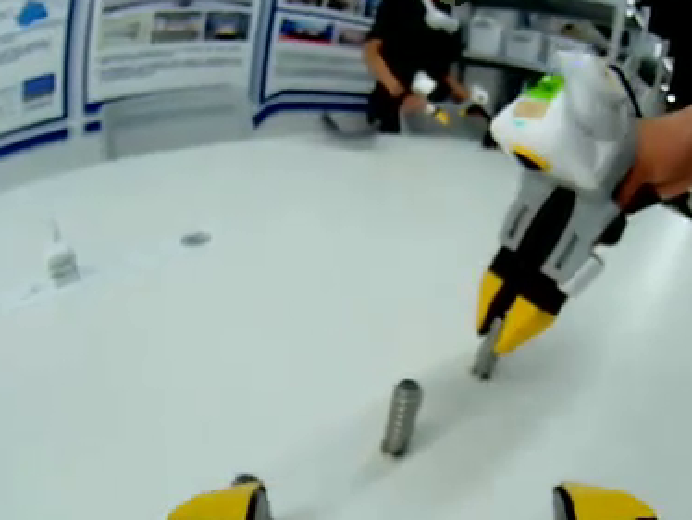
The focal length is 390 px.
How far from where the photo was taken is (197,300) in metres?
0.346

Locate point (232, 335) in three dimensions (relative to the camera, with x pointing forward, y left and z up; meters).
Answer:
(0.308, 0.094, -0.059)

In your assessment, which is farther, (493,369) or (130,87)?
(130,87)

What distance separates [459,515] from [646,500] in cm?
14.1

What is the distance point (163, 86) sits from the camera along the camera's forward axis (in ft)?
5.766

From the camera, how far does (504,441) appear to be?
8.89 inches

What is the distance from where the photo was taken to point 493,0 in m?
2.315

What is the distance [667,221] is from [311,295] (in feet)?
3.990

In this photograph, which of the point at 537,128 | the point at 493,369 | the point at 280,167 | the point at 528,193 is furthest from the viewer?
the point at 280,167

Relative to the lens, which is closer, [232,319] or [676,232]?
[232,319]

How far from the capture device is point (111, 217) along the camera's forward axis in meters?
0.515

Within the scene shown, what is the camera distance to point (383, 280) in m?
0.409

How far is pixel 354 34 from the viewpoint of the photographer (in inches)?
90.16

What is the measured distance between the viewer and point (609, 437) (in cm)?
22.4

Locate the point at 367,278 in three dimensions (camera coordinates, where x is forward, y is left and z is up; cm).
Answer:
(40.9, -2.2, -1.9)

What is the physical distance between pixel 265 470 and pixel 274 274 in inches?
8.90

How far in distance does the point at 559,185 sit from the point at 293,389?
0.230 meters

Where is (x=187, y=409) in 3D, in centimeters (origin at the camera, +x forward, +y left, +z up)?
(23.4, 10.9, -9.5)

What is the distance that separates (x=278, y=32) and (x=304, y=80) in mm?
369

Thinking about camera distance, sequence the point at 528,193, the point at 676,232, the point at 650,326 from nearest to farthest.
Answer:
the point at 528,193, the point at 650,326, the point at 676,232

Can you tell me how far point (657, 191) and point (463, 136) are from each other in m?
1.444

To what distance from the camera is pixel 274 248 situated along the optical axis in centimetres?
45.1

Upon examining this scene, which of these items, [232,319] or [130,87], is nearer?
[232,319]
